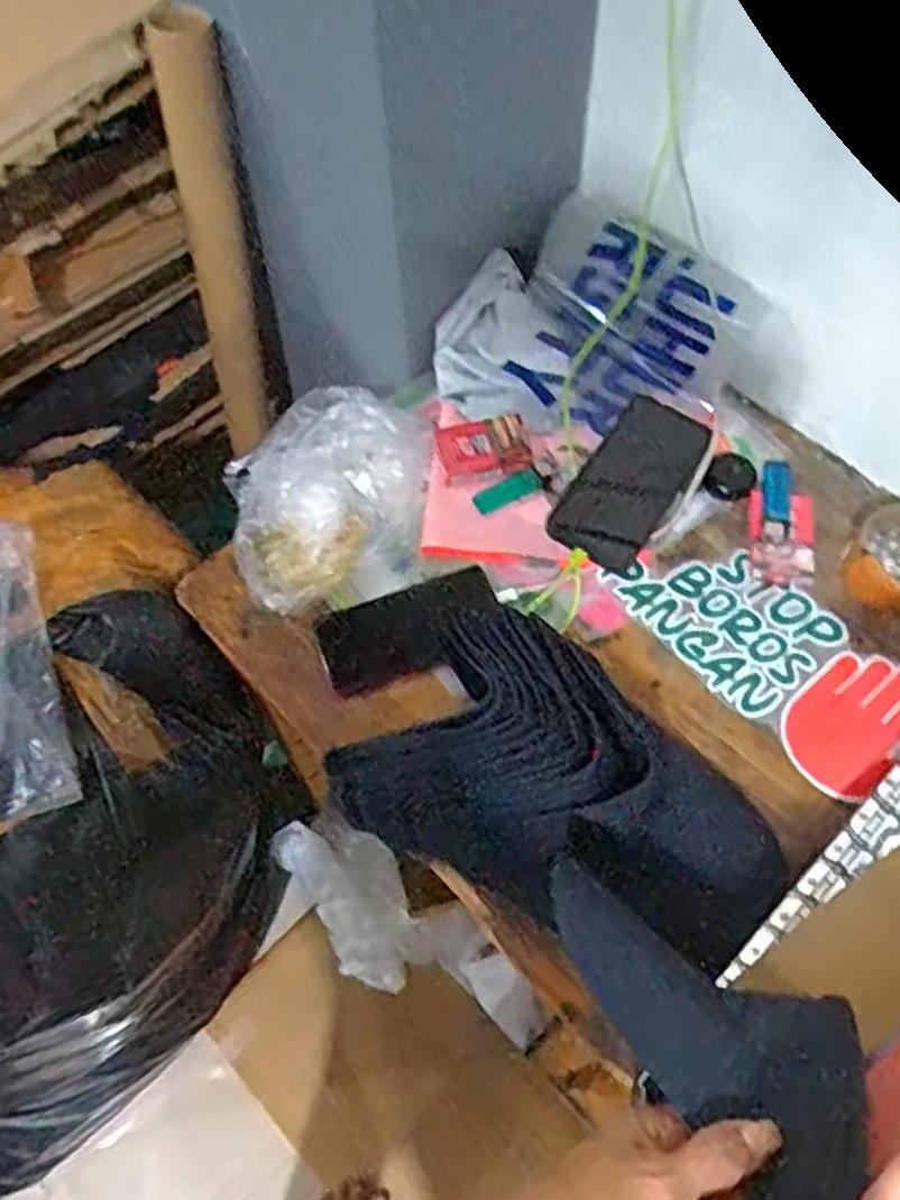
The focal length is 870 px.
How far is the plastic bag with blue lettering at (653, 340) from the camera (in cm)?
80.7
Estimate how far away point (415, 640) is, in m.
0.708
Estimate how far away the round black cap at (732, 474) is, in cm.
77.6
